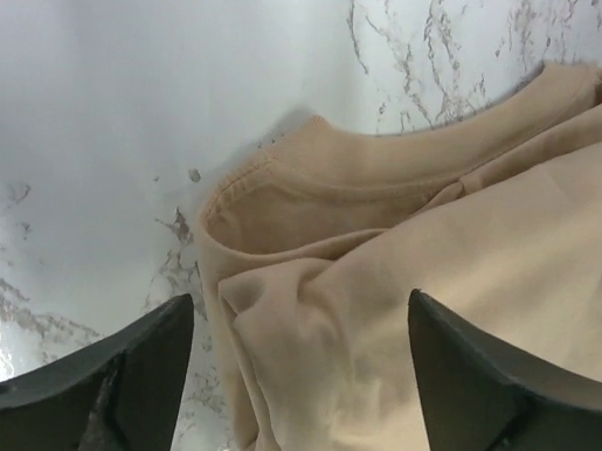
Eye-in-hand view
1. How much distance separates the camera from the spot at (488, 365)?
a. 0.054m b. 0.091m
b
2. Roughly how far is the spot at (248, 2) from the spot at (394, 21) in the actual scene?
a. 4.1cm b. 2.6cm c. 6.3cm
c
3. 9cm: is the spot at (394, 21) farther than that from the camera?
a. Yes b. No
a
